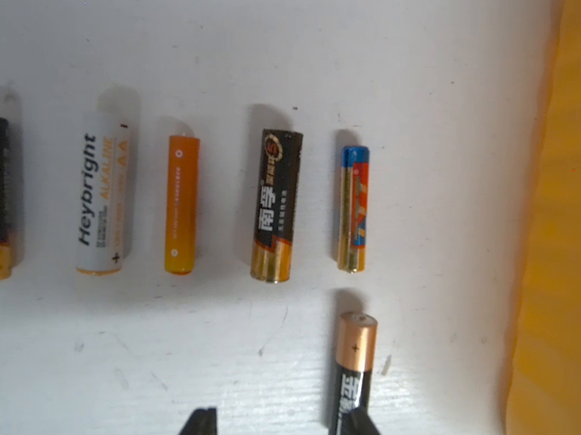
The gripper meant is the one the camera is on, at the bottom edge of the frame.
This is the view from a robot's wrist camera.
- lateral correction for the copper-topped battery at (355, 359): Right
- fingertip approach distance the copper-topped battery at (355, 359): 3.4 cm
